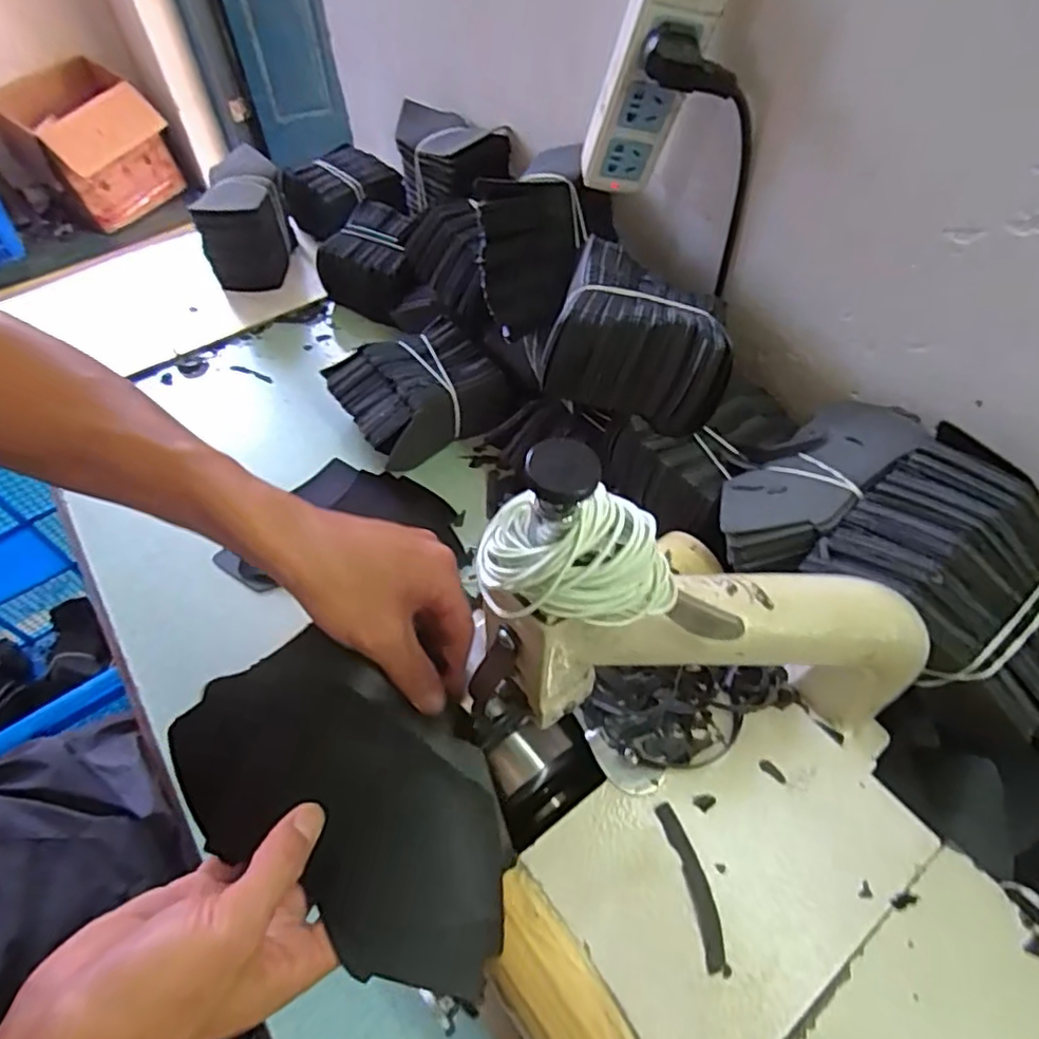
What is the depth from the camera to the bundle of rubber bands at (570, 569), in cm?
23.6
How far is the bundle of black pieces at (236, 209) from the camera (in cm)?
80.8
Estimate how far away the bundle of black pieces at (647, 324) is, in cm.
50.2
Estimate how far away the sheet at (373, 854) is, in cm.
32.9
